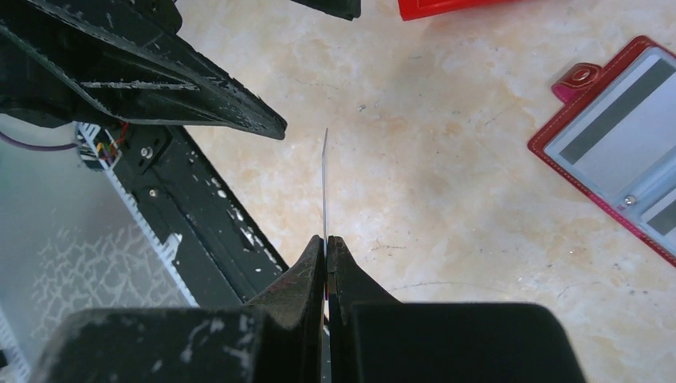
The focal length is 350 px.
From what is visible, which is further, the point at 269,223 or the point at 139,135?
the point at 139,135

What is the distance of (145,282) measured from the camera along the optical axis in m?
0.43

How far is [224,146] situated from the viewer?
0.39 meters

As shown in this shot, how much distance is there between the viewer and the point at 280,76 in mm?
359

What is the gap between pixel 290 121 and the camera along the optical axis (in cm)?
35.5

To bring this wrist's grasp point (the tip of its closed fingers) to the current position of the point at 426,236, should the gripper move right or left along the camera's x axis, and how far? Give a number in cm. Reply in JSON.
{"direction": "right", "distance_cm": 8.2}

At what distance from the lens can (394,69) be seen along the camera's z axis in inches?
12.32

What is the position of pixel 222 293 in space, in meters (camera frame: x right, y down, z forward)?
(-0.130, 0.111, 0.385)

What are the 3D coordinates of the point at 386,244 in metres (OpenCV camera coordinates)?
(0.044, 0.047, 0.319)

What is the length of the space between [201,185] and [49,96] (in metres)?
0.17

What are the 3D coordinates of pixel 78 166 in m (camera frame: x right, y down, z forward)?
(-0.370, -0.039, 0.485)

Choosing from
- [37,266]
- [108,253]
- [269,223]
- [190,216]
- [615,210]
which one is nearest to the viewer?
[615,210]

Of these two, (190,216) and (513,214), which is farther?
(190,216)

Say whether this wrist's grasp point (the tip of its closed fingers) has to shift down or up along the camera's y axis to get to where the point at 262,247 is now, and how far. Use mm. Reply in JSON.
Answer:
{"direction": "down", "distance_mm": 37}

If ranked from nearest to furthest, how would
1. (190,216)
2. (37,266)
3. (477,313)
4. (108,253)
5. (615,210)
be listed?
1. (477,313)
2. (615,210)
3. (190,216)
4. (108,253)
5. (37,266)

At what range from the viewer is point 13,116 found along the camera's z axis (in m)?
0.34

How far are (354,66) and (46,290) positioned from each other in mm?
563

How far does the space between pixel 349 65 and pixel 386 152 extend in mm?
92

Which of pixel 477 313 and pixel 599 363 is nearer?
pixel 477 313

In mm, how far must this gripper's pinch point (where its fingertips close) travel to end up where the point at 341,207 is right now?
187

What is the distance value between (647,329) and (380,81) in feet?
0.93

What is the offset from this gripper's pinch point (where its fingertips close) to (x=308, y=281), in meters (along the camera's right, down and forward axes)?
(-0.004, 0.003, -0.056)

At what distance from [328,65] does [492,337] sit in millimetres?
337

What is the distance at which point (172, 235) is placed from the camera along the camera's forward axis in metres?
0.41

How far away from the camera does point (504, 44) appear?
277mm

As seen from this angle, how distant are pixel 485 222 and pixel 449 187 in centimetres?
4.2

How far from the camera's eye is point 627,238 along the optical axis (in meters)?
0.25
